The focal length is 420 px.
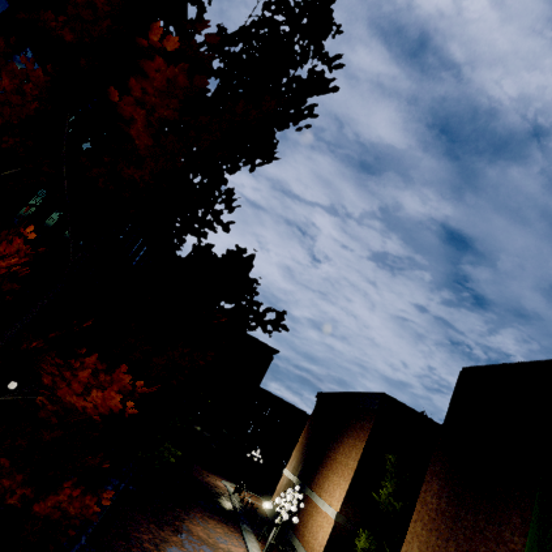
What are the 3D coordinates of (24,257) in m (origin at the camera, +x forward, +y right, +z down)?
(4.28, -2.37, -0.21)

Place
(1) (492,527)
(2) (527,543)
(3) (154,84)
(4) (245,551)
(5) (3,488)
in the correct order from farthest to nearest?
(4) (245,551) > (1) (492,527) > (2) (527,543) > (5) (3,488) > (3) (154,84)

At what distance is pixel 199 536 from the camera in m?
21.7

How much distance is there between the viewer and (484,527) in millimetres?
13451

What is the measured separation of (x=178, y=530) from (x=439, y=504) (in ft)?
40.1

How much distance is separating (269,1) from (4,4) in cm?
614

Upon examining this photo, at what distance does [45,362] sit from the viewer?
14.1 ft

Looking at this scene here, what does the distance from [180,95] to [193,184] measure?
3.57ft

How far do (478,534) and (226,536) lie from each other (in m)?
15.0

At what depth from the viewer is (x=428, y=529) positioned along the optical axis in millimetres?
16033

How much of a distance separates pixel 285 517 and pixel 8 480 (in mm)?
14927

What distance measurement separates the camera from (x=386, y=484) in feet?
68.2

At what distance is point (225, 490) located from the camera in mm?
37167

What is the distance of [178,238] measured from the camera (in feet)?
23.4

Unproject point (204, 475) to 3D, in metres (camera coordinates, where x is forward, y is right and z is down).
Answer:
(38.66, -5.89, 17.15)

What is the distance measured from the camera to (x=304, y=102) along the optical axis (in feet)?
19.1

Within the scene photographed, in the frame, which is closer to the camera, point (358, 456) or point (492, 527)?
point (492, 527)

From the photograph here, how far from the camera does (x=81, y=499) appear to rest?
506 centimetres

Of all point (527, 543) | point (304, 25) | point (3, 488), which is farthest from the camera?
point (527, 543)

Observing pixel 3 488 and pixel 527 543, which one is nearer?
pixel 3 488

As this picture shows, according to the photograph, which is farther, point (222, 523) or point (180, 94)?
point (222, 523)

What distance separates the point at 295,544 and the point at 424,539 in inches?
525

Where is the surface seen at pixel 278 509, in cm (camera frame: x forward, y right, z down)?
(1825, 27, 962)
